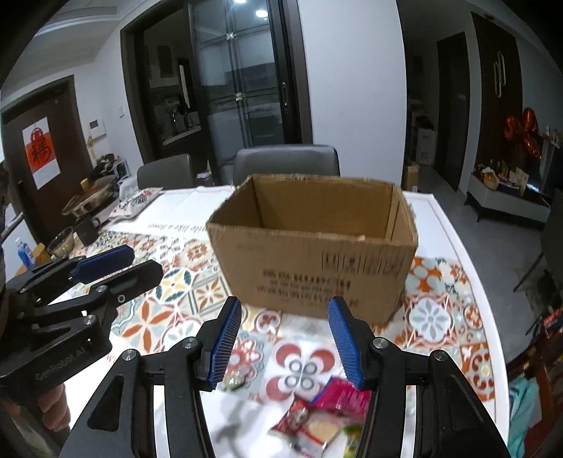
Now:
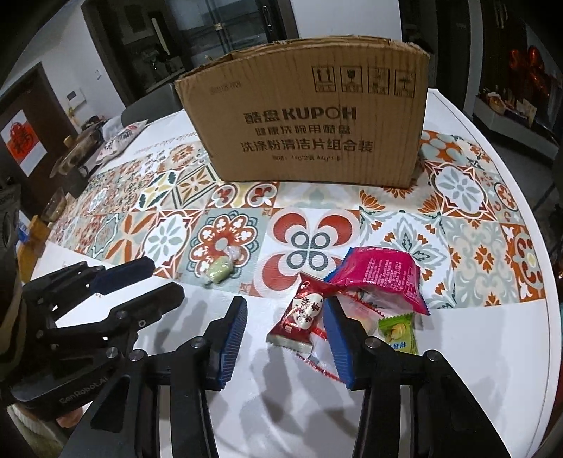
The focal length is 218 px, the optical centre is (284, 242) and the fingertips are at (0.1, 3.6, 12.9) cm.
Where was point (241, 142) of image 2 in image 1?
[257, 286]
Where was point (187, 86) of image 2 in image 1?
[217, 235]
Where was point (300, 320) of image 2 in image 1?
[291, 424]
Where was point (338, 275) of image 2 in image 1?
[320, 398]
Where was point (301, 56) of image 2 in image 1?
[315, 244]
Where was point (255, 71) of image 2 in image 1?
[276, 244]
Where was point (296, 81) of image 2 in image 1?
[308, 259]
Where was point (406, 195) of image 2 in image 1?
[382, 331]
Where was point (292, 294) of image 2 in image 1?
[287, 407]
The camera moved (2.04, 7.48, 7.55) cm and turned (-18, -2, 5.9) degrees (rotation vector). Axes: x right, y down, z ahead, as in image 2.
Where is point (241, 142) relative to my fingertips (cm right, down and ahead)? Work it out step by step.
In image 1: (257, 286)
Lens distortion: too large to triangulate
Depth ~ 21.0 cm
Right of the camera ~ -4.5 cm
Down from the camera ~ -10.6 cm
From the fingertips = (right, down, depth) - fingertips = (-4.5, -10.6, 21.0) - (0.1, 3.6, 12.9) = (-4.6, -14.2, 8.1) cm
Would the fingertips close on that exact spot? no
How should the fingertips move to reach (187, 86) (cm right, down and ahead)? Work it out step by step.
In image 1: (217, 235)
Lens distortion: too large to triangulate
Depth ~ 15.4 cm
Right of the camera ~ -9.4 cm
Down from the camera ~ -15.1 cm
From the fingertips = (right, down, depth) - fingertips = (-9.4, -15.1, 15.4) - (0.1, 3.6, 12.9) = (-9.5, -18.7, 2.5) cm
Would the fingertips close on that exact spot? no
